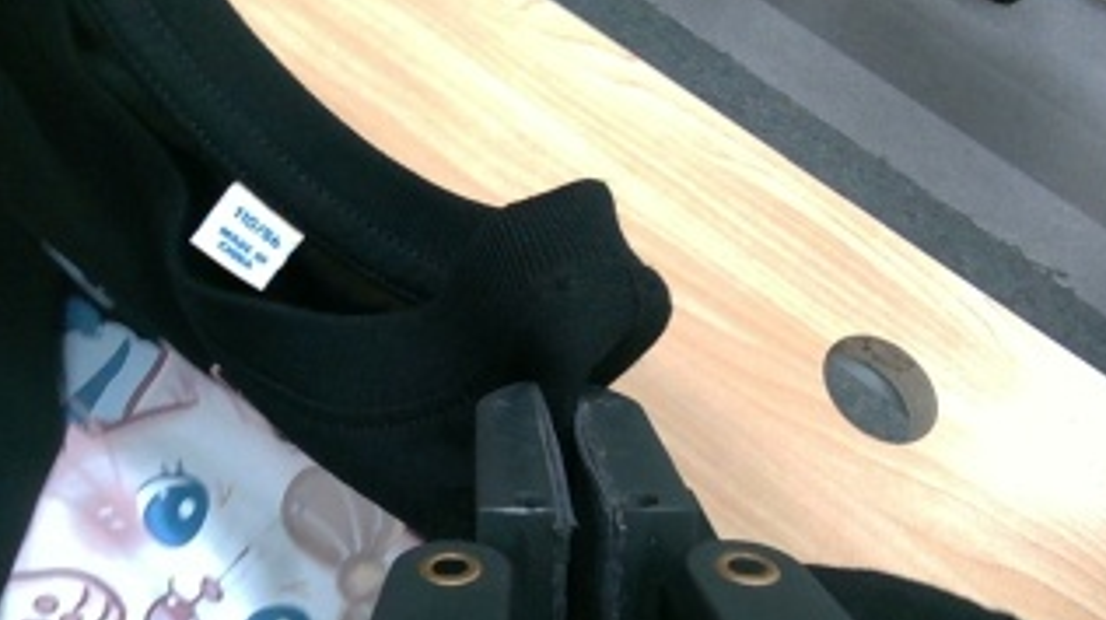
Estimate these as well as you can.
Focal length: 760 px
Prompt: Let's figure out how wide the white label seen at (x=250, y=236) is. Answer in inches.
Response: About 0.5 inches

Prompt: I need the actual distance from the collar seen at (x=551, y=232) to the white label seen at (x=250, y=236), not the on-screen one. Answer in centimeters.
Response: About 5.2 centimeters

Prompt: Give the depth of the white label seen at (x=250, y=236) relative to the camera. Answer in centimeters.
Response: About 12.2 centimeters

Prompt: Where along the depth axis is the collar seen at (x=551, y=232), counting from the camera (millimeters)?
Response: About 98 millimeters

